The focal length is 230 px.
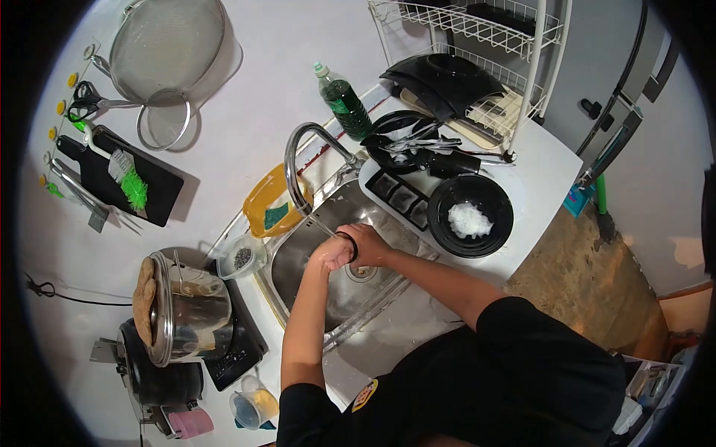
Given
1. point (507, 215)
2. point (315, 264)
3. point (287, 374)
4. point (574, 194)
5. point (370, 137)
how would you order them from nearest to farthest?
point (287, 374) → point (507, 215) → point (315, 264) → point (370, 137) → point (574, 194)

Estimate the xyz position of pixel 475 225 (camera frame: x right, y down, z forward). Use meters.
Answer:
(0.221, 0.013, 0.435)

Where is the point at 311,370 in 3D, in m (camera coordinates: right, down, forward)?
(-0.092, 0.248, 0.307)

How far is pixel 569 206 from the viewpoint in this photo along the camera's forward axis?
3.509 feet

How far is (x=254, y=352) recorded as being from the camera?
0.458 m

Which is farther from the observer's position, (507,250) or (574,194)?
(574,194)

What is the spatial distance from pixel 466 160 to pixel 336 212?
41.8cm

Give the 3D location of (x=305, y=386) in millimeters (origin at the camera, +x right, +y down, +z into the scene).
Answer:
(-95, 254, 269)

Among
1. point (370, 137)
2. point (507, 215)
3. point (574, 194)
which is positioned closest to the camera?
point (507, 215)

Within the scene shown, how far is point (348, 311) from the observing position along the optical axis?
647mm

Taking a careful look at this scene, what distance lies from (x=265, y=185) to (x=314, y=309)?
0.379 m

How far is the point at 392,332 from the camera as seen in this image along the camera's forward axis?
43.7 centimetres

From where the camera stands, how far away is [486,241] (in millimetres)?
402

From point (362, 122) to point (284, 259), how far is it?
50.6 centimetres

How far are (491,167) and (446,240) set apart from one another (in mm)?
221

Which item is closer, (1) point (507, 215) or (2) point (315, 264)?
(1) point (507, 215)

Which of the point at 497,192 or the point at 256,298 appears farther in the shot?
the point at 256,298

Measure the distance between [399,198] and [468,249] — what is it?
195 mm

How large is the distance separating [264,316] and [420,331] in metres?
0.413

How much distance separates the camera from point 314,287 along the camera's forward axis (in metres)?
0.423

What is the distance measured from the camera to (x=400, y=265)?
448 millimetres

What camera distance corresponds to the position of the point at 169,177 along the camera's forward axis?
0.348m

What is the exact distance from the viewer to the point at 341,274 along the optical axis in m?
0.707
